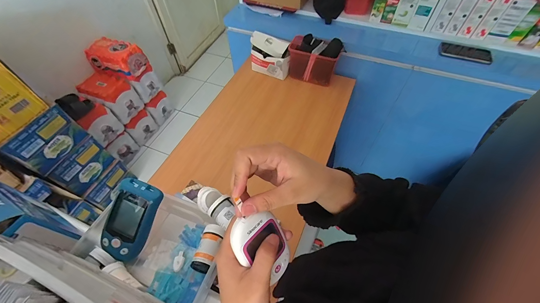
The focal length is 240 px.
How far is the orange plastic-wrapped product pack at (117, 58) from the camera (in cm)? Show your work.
Opposite edges: (84, 51), (148, 68)
Physical size: about 42.6 cm
Apparent size = sqrt((148 - 84)^2 + (68 - 51)^2) = 66 px
Distance = focal length * physical size / apparent size = 240 * 42.6 / 66 = 154.9 cm
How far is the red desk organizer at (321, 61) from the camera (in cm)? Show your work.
Opposite edges: (288, 49), (343, 49)
Physical size: about 21.7 cm
Apparent size = 343 - 288 = 55 px
Distance = focal length * physical size / apparent size = 240 * 21.7 / 55 = 94.7 cm
